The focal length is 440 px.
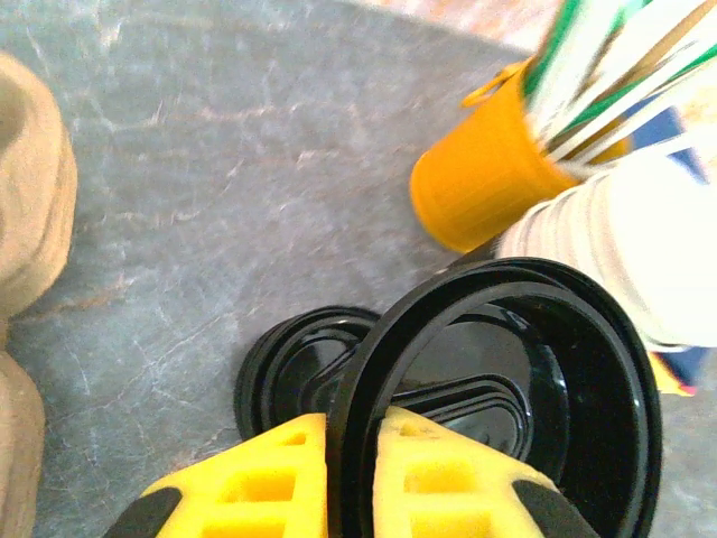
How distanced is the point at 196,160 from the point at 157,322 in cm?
10.3

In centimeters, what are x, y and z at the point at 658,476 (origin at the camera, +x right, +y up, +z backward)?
(7.7, -5.2, -11.0)

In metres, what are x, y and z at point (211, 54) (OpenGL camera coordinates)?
(-0.096, 0.146, -0.297)

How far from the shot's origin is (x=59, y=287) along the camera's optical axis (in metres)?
0.224

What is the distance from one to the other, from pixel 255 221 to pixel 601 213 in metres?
0.192

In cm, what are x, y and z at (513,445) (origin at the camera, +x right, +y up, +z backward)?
(4.4, -4.8, -12.0)

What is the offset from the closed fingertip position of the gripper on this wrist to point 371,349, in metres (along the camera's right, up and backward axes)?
(0.002, 0.019, 0.008)

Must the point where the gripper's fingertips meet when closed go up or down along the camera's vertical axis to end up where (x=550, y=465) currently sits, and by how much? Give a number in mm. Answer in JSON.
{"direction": "down", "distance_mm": 21}

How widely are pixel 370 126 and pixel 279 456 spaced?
306mm

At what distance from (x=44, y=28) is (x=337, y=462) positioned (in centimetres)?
30.4

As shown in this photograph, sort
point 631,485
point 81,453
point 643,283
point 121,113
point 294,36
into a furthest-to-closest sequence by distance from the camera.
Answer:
point 294,36 → point 121,113 → point 81,453 → point 643,283 → point 631,485

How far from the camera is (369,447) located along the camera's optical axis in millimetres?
84

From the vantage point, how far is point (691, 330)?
0.573ft

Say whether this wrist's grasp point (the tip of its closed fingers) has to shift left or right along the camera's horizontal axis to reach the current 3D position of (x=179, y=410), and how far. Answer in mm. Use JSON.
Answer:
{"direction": "left", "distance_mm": 94}

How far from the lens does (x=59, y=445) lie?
20.8cm

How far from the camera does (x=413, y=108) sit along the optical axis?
1.204ft

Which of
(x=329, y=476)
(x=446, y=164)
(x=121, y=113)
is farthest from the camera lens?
(x=446, y=164)

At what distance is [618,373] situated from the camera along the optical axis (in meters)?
0.113

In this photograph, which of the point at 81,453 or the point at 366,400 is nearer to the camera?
the point at 366,400

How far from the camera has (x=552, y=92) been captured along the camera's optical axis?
0.220 m

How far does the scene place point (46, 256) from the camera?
0.170 meters

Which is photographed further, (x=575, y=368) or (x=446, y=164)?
(x=446, y=164)

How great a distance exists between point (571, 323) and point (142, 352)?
0.209m

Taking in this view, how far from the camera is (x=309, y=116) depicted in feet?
1.047

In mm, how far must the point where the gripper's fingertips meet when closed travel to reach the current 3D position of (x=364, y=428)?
11

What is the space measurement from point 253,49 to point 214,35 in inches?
1.08
